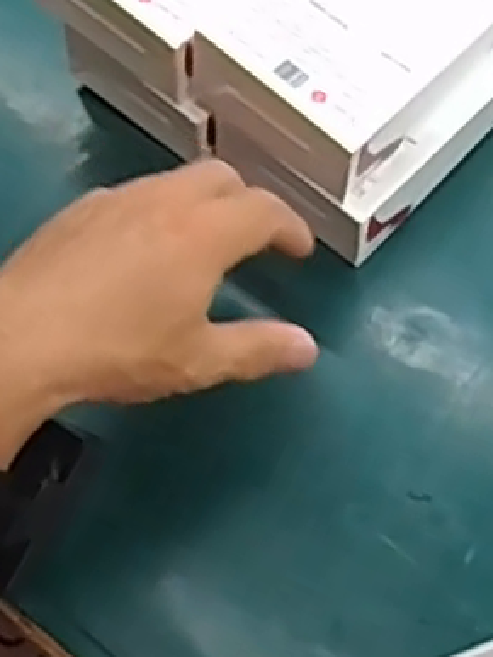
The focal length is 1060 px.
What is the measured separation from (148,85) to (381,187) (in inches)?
4.96

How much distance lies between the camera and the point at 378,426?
19.01 inches

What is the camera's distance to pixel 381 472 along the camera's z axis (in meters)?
0.47

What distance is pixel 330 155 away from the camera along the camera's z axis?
48.2cm

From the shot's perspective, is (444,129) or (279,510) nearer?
(279,510)

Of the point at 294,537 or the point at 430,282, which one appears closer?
the point at 294,537

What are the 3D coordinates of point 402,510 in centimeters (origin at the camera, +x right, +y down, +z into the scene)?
(7.0, 8.1, 46.4)

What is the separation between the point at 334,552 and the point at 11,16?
0.36 metres

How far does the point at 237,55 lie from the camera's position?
0.49 meters

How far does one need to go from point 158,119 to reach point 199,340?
7.30 inches

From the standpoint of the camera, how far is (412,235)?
53.8cm

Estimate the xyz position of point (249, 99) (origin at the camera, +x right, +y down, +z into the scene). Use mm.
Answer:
(2, -103, 499)

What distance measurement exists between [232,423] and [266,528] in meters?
0.05

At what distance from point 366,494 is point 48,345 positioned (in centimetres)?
17.0

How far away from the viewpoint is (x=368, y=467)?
47.4 centimetres

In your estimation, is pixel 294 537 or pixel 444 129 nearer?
pixel 294 537

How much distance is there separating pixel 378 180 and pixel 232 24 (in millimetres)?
96

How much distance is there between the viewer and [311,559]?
455 mm

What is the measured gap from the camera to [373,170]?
1.656ft

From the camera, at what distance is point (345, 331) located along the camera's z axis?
50.7cm

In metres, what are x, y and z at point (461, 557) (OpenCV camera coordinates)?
(0.094, 0.100, 0.450)
